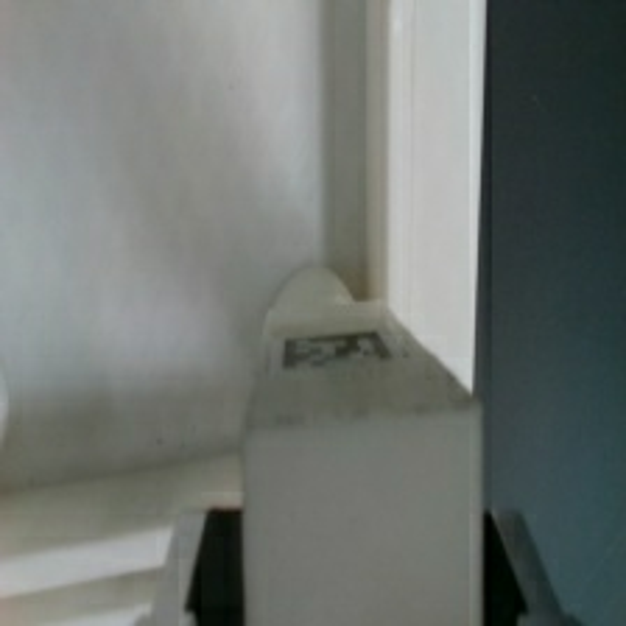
Q1. Estimate depth: pixel x=90, y=448. (Unit: centimetres) Answer in JSON.
A1. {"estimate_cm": 14.9}

Q2. Determine the distance from pixel x=512, y=222 to pixel x=389, y=93. (Unit: centimetres) Answer in JSON.
A2. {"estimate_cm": 6.8}

Q3. Estimate the camera's range to pixel x=236, y=303. (Unit: centimetres) Answer in JSON.
A3. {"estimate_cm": 15.0}

Q4. Which one is less deep in the scene, pixel x=496, y=317 or pixel x=29, y=395? Answer in JSON.
A4. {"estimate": "pixel x=29, y=395"}

